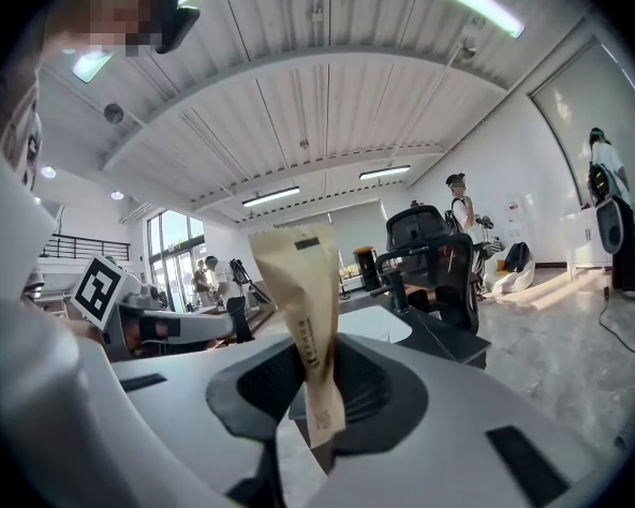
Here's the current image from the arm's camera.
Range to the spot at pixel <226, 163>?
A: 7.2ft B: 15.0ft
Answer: A
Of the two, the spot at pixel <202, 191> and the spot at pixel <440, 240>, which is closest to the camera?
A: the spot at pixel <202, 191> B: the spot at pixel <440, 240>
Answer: B
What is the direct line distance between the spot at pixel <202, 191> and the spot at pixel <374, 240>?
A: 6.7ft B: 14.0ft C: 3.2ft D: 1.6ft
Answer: B
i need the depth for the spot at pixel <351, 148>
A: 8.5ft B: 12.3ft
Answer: A
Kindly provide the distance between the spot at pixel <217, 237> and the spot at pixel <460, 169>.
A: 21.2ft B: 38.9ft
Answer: A
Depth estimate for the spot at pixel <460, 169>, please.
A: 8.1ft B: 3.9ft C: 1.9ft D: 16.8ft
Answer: A
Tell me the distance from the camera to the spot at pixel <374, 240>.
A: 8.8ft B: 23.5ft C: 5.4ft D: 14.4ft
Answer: D
